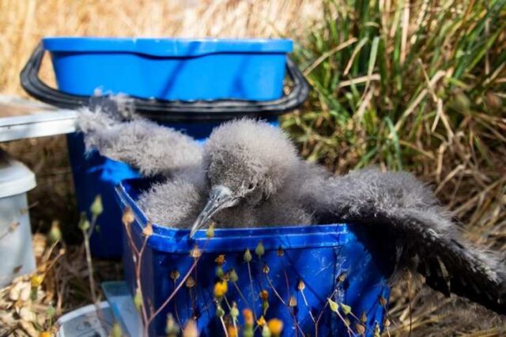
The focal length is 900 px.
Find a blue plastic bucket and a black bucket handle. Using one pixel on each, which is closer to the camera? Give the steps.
Blue plastic bucket: at (280, 279), depth ≈ 85.3 cm
Black bucket handle: at (171, 105), depth ≈ 108.5 cm
Depths: 85.3 < 108.5
Answer: blue plastic bucket
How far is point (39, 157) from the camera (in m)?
1.406
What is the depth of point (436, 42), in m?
1.265
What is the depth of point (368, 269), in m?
0.872
